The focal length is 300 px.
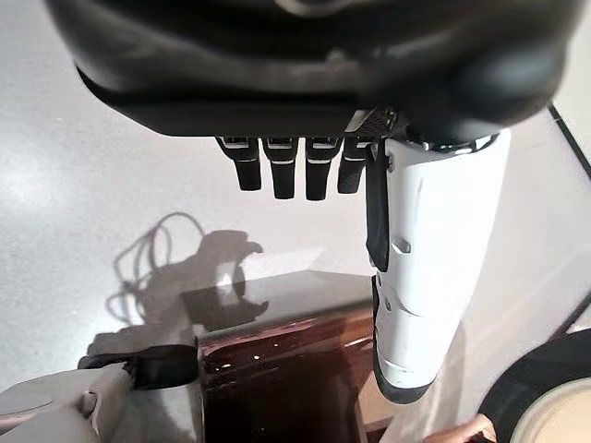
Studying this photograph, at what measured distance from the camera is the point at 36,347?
1.416 feet

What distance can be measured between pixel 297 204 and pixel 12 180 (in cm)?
49.3

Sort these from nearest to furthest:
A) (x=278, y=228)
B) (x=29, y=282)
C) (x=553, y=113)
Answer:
1. (x=29, y=282)
2. (x=278, y=228)
3. (x=553, y=113)

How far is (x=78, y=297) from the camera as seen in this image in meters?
0.47

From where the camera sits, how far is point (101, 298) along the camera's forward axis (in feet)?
1.57

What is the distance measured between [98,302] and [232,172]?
328 millimetres

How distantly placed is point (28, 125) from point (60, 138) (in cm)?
5.1

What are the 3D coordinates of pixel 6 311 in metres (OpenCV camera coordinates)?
(-0.430, 0.137, 0.430)

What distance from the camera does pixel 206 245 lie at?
22.18 inches

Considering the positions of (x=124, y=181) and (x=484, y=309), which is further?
(x=484, y=309)

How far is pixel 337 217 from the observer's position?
2.271 ft

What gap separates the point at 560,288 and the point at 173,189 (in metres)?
1.19

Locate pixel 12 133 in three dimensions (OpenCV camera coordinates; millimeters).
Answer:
(-488, -141, 497)

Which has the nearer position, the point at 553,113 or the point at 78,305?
the point at 78,305

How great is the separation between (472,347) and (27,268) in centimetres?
93.7

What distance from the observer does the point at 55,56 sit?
0.56 meters

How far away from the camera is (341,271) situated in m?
0.66

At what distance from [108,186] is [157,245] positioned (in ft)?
0.44

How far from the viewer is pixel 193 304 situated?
52.5cm

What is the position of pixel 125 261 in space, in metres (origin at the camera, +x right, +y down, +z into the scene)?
(-0.301, 0.075, 0.505)

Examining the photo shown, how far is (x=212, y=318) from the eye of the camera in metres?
0.53

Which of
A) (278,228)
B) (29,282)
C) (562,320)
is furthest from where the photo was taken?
(562,320)
